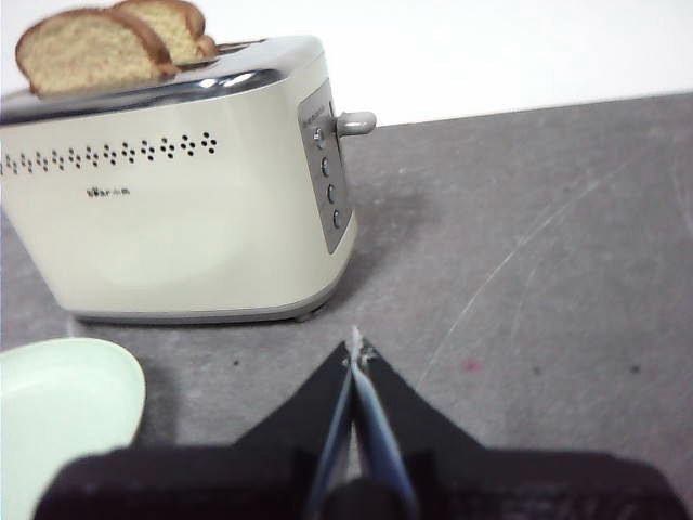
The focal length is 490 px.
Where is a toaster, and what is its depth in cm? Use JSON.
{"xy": [172, 195], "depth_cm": 31.1}
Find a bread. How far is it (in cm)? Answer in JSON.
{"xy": [81, 50], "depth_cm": 30.5}
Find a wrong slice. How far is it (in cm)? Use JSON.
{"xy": [172, 23], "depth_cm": 35.6}
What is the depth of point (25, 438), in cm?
30.3
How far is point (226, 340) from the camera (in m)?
0.365
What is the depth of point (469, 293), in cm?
36.6
